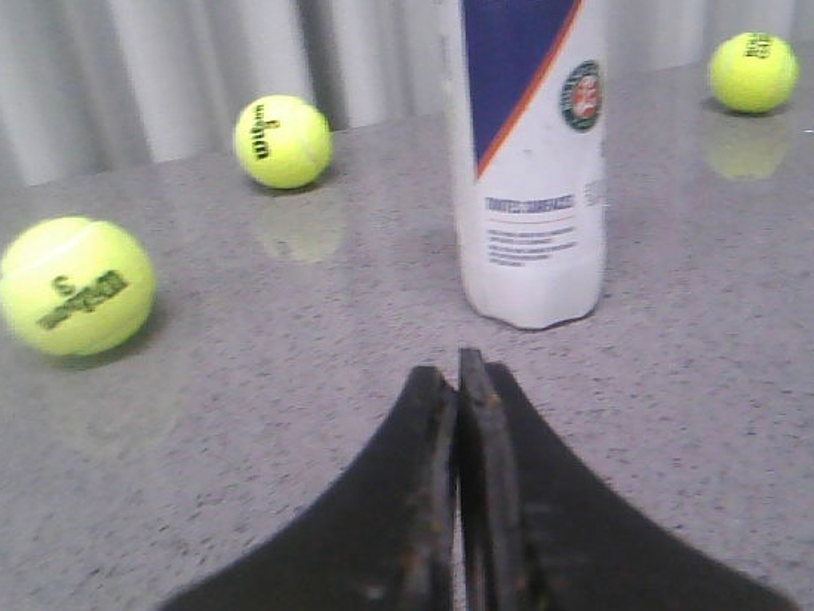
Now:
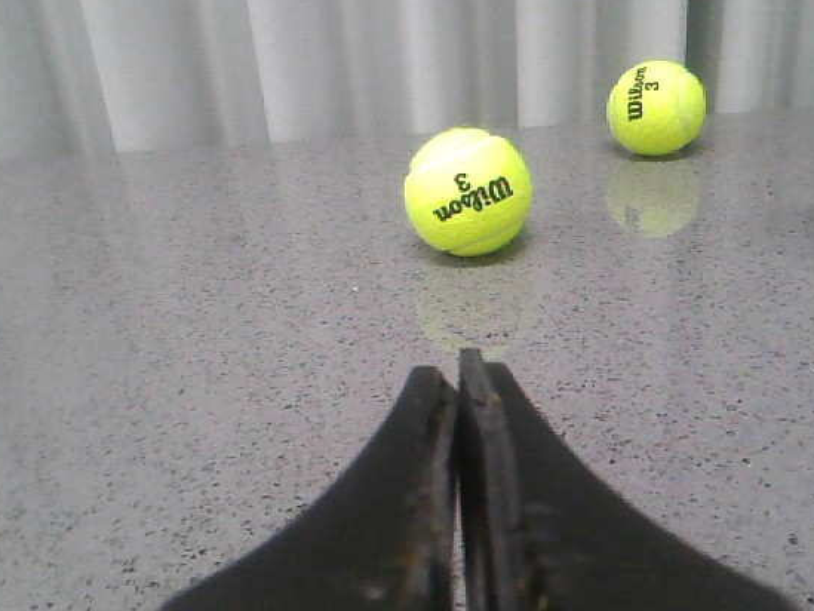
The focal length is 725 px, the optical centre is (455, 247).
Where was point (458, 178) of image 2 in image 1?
[58, 282]
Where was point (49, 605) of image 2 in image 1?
out of view
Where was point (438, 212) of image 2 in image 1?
[41, 322]
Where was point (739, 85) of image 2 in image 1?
[366, 98]
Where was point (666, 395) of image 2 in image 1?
[300, 484]
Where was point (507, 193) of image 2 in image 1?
[121, 286]
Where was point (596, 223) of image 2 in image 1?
[235, 282]
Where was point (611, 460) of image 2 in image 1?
hidden
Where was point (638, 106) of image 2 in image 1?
[262, 145]
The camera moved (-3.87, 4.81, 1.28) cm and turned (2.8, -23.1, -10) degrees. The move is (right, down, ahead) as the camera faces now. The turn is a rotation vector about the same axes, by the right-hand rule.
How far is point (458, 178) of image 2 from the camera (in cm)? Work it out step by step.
In image 1: (58, 282)
Lens distortion: small
Corrected for the turn = (58, 282) rotated by (-2.8, 23.1, 10) degrees = (379, 274)
Parallax in y = 274 - 178 = 96 px
Pixels from centre = 274 - 247 = 27 px
Depth = (focal length * move down - pixels from centre * move ahead) / parallax = (725 * 4.81 - 27 * 1.28) / 96 = (3487.25 - 34.56) / 96 = 3452.69 / 96 = 36.0 cm
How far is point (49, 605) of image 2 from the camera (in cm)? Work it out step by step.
In image 1: out of view, so can't triangulate
Depth by eye ~ 19.9 cm
